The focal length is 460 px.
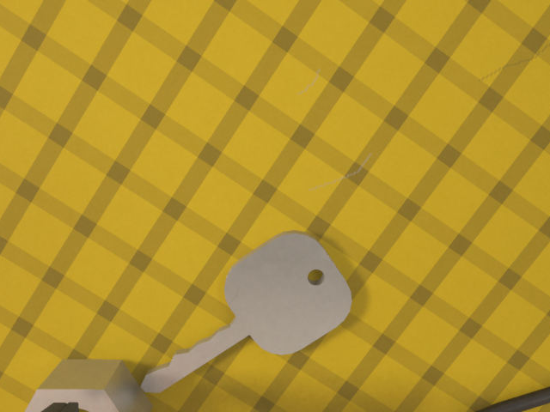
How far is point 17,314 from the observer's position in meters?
0.113

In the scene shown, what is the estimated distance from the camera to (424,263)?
0.114 metres

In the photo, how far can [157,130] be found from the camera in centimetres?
10.6

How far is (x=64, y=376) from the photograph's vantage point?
0.108 metres

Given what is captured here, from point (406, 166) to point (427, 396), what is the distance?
6.0cm

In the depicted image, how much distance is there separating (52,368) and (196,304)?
0.133 ft

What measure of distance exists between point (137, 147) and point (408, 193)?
0.211ft

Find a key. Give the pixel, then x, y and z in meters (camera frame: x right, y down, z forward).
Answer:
(269, 305), at (-0.001, 0.024, 0.111)

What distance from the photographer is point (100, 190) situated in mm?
109

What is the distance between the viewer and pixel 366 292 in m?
0.114

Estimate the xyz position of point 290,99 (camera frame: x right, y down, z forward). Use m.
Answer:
(0.003, -0.024, 0.106)

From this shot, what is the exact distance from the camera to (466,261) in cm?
11.4

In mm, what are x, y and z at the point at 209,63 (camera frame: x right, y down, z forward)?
(-15, -32, 104)

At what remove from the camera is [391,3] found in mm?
103

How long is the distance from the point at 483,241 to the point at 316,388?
5.5 cm
